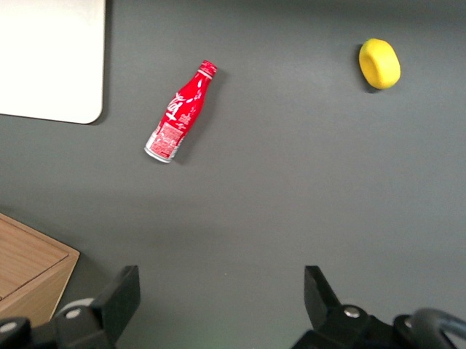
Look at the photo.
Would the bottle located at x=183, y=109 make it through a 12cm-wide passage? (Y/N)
Y.
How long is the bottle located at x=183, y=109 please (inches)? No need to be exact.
My estimate is 7in.
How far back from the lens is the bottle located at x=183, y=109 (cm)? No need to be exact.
I'd say 47cm.
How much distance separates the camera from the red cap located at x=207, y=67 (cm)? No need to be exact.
Somewhere near 47cm.
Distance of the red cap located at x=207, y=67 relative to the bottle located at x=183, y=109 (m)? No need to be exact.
Best guess: 0.08m.
